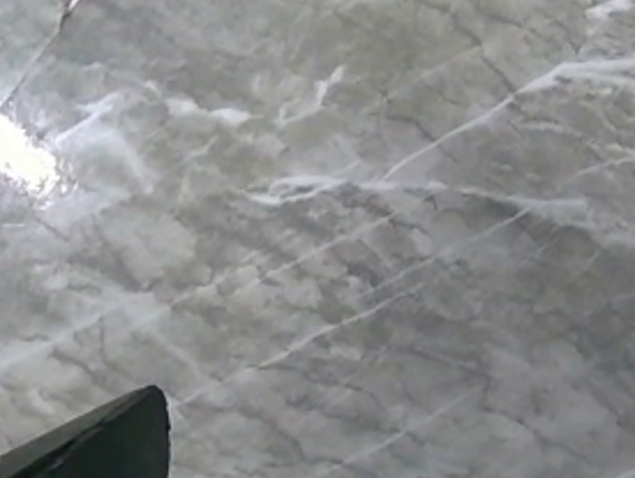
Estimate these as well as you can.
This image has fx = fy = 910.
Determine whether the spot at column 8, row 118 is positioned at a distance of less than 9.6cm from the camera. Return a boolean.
false

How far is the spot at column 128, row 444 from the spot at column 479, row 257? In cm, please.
Approximately 11.2cm.

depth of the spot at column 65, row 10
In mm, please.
Approximately 213mm.

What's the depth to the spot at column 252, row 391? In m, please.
Somewhere near 0.233m.

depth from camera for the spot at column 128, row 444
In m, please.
It's 0.138m away.

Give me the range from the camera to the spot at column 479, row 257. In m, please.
Depth: 0.223m.

